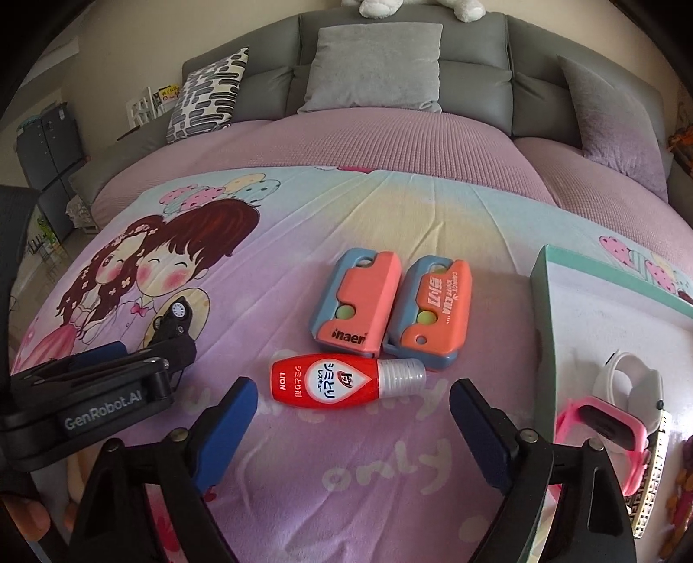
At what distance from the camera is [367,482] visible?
102 mm

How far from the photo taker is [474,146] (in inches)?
14.39

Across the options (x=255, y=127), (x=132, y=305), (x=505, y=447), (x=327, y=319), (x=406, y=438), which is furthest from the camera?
(x=255, y=127)

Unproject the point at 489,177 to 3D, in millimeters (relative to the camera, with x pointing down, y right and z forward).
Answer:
(-178, 191, 302)

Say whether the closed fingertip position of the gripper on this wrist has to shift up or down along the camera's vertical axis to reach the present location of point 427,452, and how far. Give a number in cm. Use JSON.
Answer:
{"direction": "down", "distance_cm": 3.2}

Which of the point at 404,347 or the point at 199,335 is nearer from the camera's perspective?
the point at 404,347

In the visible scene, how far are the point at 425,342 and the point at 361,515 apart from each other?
0.088 m

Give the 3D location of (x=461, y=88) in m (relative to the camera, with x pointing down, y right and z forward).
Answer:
(-0.647, 0.328, 0.545)

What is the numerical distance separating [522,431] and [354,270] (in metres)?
0.122

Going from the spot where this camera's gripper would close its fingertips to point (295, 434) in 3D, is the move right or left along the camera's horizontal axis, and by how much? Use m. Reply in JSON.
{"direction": "left", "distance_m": 0.029}

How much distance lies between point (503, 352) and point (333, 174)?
0.264 metres

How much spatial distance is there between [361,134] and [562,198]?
0.369 m

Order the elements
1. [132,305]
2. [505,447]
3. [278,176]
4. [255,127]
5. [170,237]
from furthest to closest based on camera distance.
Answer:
[255,127], [278,176], [170,237], [132,305], [505,447]

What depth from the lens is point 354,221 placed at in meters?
0.217

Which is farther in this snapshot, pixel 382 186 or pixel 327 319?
pixel 382 186

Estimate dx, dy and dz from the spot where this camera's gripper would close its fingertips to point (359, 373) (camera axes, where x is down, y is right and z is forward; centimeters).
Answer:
(-0.6, 0.3, -0.9)

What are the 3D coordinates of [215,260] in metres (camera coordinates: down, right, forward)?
(-0.038, -0.114, 0.202)

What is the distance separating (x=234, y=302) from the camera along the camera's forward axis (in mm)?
173

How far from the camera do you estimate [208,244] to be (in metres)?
0.217

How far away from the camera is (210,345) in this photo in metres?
0.154

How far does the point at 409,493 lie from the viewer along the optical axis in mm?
96

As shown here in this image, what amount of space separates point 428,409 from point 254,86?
1.159 meters

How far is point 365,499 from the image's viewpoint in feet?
0.317

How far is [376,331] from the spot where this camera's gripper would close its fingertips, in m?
0.027

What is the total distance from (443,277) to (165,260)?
0.808ft

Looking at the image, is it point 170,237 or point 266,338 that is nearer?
point 266,338

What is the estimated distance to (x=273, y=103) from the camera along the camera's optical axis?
29.98 inches
